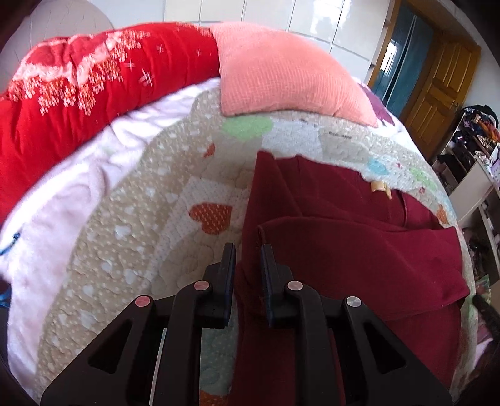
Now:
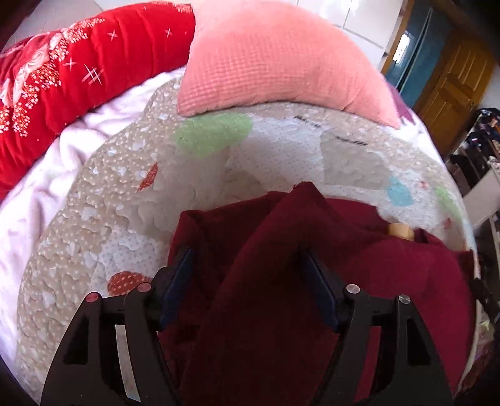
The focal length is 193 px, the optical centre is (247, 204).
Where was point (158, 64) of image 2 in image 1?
[190, 78]
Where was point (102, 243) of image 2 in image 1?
[182, 186]
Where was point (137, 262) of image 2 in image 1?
[212, 196]
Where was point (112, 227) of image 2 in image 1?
[188, 177]
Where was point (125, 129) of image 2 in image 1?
[179, 122]
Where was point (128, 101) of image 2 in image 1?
[168, 105]
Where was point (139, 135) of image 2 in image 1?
[193, 126]
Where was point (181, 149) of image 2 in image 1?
[229, 135]
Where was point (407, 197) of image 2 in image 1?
[383, 170]
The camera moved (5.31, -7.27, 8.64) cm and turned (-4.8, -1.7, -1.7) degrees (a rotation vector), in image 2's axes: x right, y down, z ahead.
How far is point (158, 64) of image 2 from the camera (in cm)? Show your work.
In image 1: (190, 78)
Lens distortion: too large to triangulate
Depth ~ 27.1 cm
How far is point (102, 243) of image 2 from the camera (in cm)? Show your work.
In image 1: (182, 186)
Lens distortion: too large to triangulate
Depth ~ 12.7 cm
